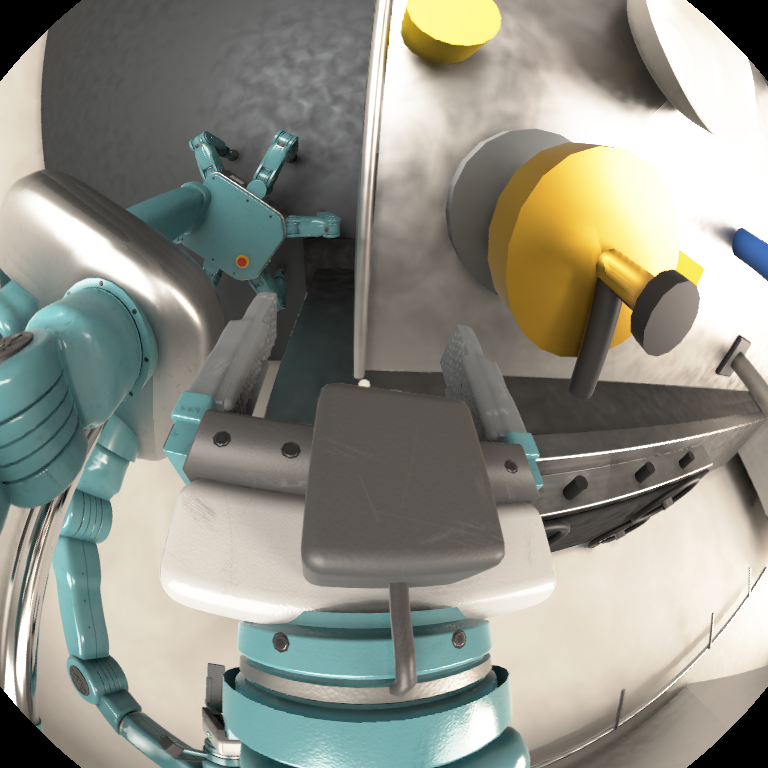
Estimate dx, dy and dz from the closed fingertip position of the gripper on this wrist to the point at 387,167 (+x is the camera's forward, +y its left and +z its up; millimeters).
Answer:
(61, -14, 166)

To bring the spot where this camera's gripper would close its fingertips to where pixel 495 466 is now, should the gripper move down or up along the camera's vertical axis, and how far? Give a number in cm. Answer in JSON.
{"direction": "down", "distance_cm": 5.3}

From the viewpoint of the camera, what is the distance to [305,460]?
6.6cm

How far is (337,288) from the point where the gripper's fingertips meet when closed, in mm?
903

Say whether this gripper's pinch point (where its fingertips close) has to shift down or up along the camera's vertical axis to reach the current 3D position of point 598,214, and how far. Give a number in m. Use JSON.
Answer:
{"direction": "up", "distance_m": 0.076}

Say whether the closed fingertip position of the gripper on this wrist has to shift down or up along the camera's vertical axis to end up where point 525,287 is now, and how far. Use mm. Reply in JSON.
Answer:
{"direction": "up", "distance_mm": 33}

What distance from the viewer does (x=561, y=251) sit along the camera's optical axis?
14.9 centimetres

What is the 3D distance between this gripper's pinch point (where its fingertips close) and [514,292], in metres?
0.101

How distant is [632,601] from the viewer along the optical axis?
637 millimetres

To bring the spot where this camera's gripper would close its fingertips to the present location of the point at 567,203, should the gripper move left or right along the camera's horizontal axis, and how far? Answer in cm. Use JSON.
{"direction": "right", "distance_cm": 11.8}

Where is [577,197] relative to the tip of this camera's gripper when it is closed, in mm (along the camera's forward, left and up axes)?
(-32, -125, 81)

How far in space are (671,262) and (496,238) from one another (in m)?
0.160

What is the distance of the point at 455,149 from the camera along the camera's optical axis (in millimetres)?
202

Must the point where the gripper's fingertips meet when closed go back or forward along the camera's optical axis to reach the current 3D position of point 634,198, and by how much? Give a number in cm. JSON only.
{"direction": "back", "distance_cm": 4.1}

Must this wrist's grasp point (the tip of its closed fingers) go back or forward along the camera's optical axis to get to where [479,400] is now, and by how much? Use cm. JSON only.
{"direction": "back", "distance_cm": 4.0}

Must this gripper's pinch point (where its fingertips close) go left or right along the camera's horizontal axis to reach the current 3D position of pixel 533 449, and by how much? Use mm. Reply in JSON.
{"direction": "right", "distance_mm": 65}

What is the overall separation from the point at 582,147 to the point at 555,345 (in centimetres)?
14.8

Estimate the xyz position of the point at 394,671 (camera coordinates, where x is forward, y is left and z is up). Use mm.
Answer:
(31, -2, -46)

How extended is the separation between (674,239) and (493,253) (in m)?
0.159

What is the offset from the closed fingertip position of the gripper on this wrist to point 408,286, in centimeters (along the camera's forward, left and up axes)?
(15.1, -3.7, 7.6)
